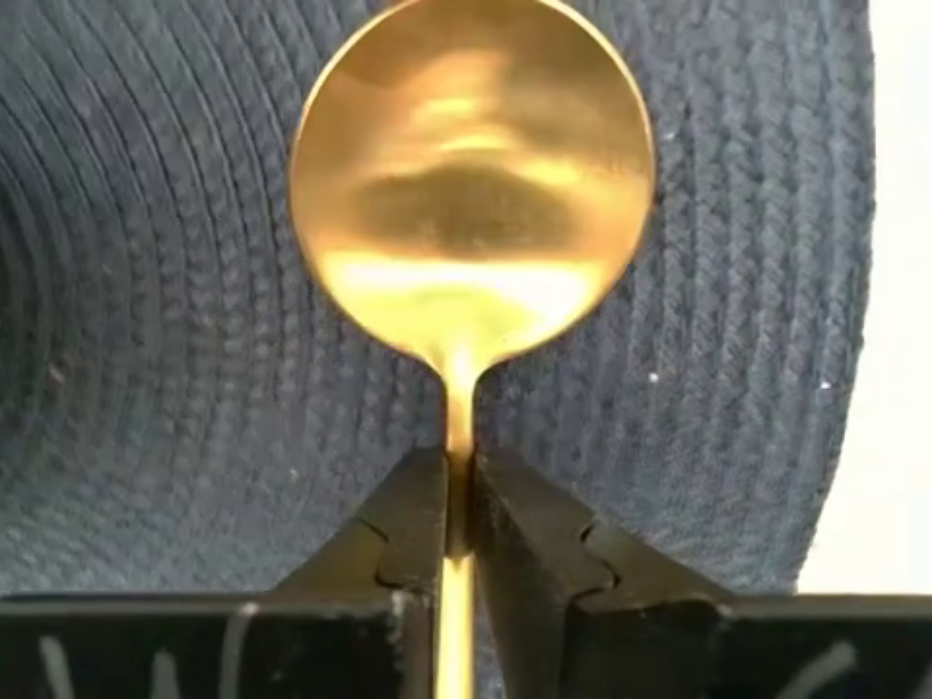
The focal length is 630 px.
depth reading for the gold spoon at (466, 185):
9.3 centimetres.
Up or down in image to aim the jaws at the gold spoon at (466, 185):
Up.
